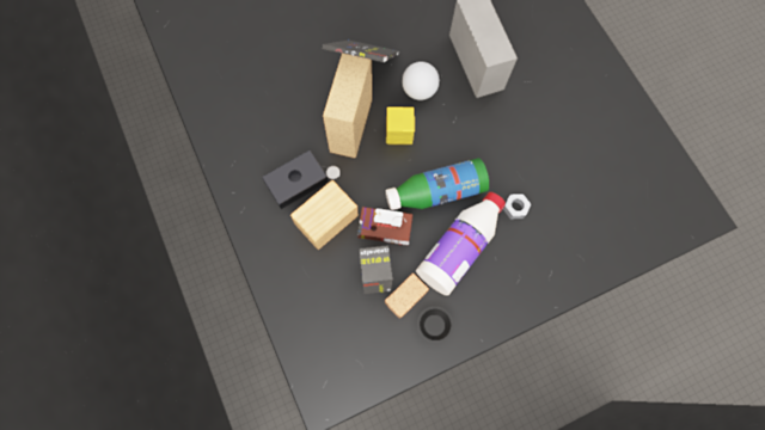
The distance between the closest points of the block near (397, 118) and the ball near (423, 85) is 0.03 meters.
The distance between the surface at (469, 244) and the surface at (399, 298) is 0.12 meters.
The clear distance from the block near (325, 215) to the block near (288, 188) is 0.02 meters.
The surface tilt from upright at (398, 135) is 2°.
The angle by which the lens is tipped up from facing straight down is 17°.
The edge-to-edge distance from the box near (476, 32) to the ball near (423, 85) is 0.05 meters.
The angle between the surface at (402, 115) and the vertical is 90°.
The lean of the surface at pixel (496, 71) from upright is 0°.
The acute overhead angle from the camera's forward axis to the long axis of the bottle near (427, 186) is 71°.
